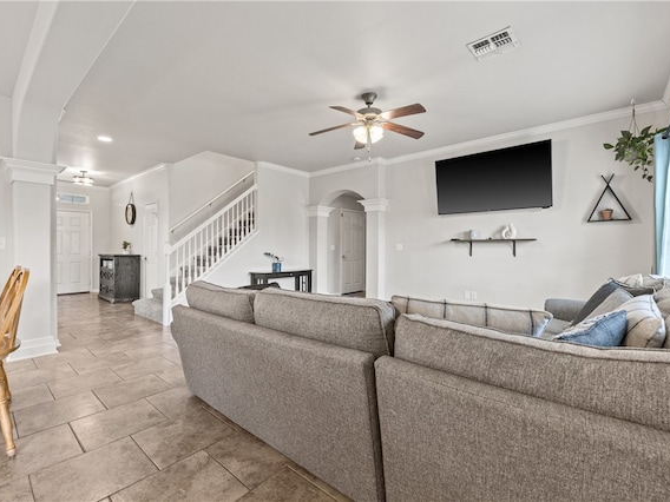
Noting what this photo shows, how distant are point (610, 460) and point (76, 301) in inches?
325

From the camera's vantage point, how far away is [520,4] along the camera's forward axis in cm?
221

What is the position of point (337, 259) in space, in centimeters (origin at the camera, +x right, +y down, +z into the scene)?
(5, 21, 776)

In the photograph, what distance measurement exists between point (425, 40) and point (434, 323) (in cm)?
233

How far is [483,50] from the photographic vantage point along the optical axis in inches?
106

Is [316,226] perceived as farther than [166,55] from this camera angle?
Yes

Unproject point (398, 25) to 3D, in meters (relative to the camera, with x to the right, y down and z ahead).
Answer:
(0.45, -1.61, 2.38)

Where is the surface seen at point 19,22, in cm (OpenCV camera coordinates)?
(-226, -163, 230)

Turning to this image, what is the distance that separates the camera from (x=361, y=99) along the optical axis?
11.5 feet

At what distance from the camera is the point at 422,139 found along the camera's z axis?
15.9 ft

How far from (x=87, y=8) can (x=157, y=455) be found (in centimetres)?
243

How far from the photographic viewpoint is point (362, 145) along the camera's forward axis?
377 centimetres

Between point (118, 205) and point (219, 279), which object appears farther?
point (118, 205)

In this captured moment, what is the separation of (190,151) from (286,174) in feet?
6.00

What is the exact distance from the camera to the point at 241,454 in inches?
68.3

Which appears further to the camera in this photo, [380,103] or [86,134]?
[86,134]

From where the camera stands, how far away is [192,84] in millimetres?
3148

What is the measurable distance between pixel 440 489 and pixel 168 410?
6.05 ft

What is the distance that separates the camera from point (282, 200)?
643 centimetres

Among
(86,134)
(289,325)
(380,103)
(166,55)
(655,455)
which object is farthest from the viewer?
(86,134)

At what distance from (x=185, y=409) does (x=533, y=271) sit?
4.39m

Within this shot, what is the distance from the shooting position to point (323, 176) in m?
6.64

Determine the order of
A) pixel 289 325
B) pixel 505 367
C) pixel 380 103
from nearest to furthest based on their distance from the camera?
1. pixel 505 367
2. pixel 289 325
3. pixel 380 103
